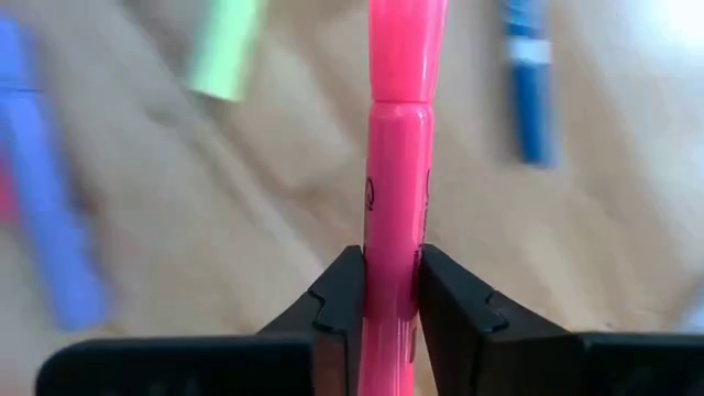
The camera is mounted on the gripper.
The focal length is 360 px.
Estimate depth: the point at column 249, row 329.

170 millimeters

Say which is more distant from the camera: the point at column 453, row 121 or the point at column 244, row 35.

the point at column 453, row 121

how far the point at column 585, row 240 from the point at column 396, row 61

177 millimeters

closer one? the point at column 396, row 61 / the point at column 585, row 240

the point at column 396, row 61

